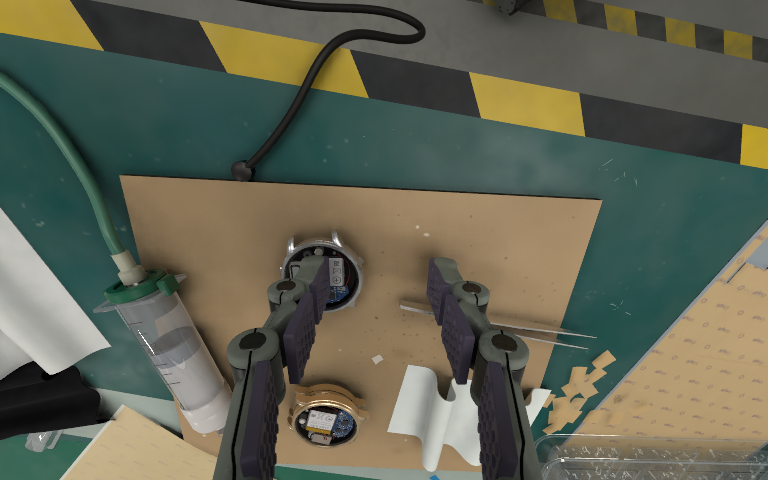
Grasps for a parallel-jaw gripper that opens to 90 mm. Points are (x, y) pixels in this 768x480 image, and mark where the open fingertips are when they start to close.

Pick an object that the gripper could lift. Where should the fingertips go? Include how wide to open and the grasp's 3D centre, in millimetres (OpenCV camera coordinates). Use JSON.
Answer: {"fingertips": [[100, 242], [156, 236]], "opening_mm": 29, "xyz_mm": [-131, 0, 148]}

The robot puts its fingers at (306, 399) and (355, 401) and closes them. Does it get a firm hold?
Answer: No

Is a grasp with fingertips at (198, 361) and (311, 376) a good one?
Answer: No

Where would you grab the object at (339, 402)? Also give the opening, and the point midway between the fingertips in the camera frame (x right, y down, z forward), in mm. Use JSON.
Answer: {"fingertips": [[276, 396], [383, 410]], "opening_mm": 73, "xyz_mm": [-36, 112, 197]}

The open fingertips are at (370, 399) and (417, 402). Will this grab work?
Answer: No

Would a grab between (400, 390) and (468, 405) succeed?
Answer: Yes

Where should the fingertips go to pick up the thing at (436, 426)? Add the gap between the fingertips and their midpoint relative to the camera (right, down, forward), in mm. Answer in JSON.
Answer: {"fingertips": [[409, 408], [455, 410]], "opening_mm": 33, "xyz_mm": [34, 120, 204]}

